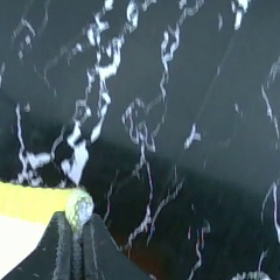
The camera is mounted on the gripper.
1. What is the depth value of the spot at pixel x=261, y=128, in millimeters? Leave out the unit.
321
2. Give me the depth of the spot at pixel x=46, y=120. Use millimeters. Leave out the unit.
344
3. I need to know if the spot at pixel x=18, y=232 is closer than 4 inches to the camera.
no
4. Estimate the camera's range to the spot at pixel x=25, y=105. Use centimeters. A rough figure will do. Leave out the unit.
35
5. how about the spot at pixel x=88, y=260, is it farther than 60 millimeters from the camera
yes
